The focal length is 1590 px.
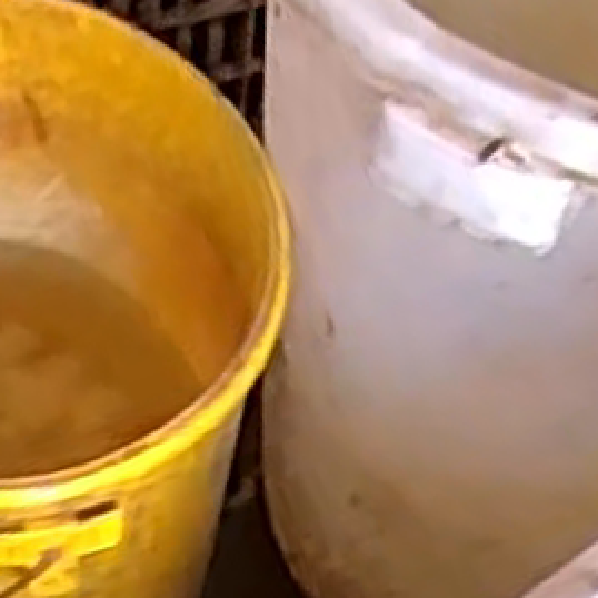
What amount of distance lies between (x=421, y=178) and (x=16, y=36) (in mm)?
372

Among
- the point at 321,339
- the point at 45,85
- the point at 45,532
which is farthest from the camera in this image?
the point at 45,85

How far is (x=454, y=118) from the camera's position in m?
0.606

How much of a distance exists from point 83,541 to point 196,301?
0.946ft

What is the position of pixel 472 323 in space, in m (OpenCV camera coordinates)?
(0.078, 0.011, 0.729)

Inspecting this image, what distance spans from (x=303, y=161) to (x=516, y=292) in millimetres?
134

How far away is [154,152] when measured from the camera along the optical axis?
90.0 centimetres

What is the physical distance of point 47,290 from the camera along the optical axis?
38.78 inches

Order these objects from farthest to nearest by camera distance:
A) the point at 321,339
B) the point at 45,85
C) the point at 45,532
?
the point at 45,85
the point at 321,339
the point at 45,532

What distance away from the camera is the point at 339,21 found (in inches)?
24.92

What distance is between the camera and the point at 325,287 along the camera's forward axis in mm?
792

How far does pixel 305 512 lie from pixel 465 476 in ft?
0.473

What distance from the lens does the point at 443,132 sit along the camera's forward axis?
1.996 feet

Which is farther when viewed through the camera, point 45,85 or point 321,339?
point 45,85

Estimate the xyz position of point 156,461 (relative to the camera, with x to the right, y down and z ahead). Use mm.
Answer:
(-60, 69, 667)

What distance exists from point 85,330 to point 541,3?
348 mm

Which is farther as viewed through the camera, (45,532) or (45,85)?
(45,85)

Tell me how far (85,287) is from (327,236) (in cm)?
25.5

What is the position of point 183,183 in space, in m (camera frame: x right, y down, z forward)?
(-0.065, -0.064, 0.895)

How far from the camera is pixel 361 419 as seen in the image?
0.838 m

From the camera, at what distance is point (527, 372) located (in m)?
0.725

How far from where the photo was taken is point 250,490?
3.476 feet
